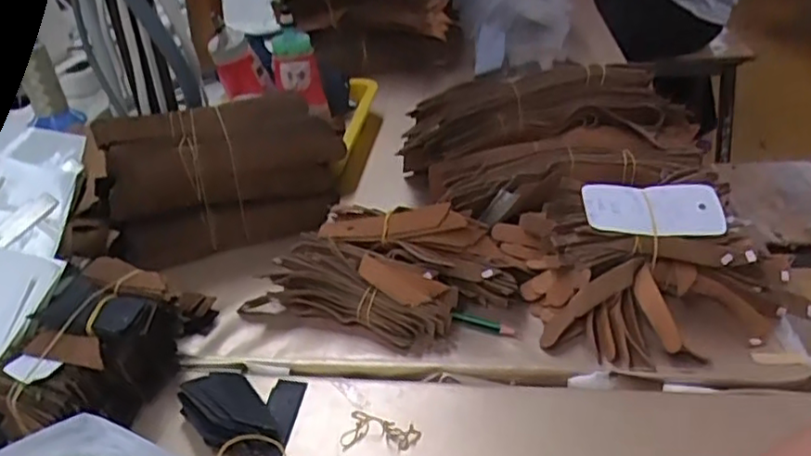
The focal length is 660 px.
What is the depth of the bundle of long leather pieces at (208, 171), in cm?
62.1
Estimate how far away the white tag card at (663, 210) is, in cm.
52.0
